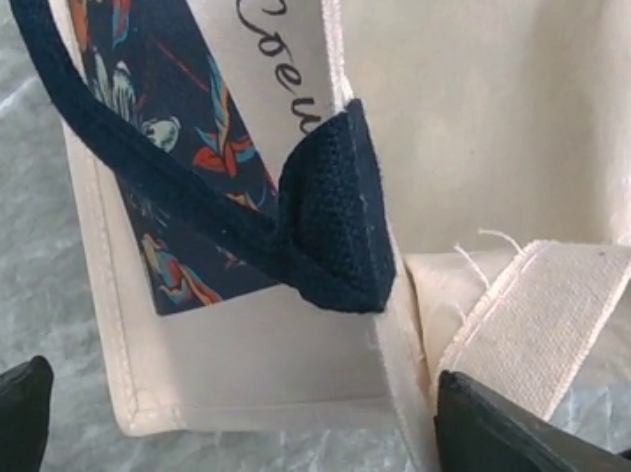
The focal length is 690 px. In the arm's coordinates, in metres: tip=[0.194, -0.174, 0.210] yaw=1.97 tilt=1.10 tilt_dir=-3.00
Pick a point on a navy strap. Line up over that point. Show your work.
Navy strap: at (328, 247)
Where the gripper would land: (73, 394)
Gap right in the image ≈ 0.003 m
Gap up in the image ≈ 0.024 m
Image right, in the arm's axes = (cos(yaw), sin(yaw)) = (cos(1.97), sin(1.97)) = (-0.389, 0.921)
Image up, in the arm's axes = (-sin(yaw), cos(yaw)) = (-0.921, -0.389)
Move = gap right * image right + gap up * image up = 0.003 * (-0.389, 0.921) + 0.024 * (-0.921, -0.389) = (-0.023, -0.007) m
New position = tip + move = (0.194, -0.174) + (-0.023, -0.007) = (0.171, -0.181) m
Length of the move = sqrt((-0.023)^2 + (-0.007)^2) = 0.024 m
Already lined up (within 0.02 m)? 0.024 >= 0.02, so no
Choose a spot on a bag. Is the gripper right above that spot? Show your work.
Bag: at (591, 57)
Where the gripper would land: (73, 394)
Gap right in the image ≈ 0.126 m
Gap up in the image ≈ 0.109 m
Image right, in the arm's axes = (cos(yaw), sin(yaw)) = (cos(1.97), sin(1.97)) = (-0.389, 0.921)
Image up, in the arm's axes = (-sin(yaw), cos(yaw)) = (-0.921, -0.389)
Move = gap right * image right + gap up * image up = 0.126 * (-0.389, 0.921) + 0.109 * (-0.921, -0.389) = (-0.149, 0.074) m
New position = tip + move = (0.194, -0.174) + (-0.149, 0.074) = (0.045, -0.100) m
Length of the move = sqrt((-0.149)^2 + 0.074^2) = 0.166 m
Lined up (within 0.02 m)? 0.166 >= 0.02, so no
